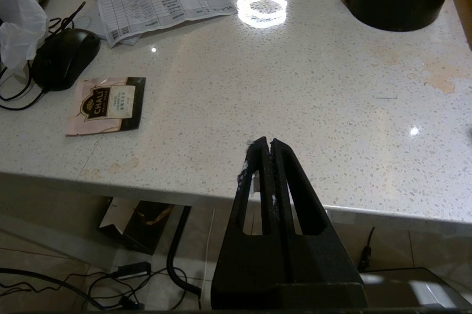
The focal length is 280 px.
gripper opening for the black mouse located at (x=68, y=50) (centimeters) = 7
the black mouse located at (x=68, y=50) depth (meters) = 0.41
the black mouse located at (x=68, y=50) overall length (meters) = 0.11
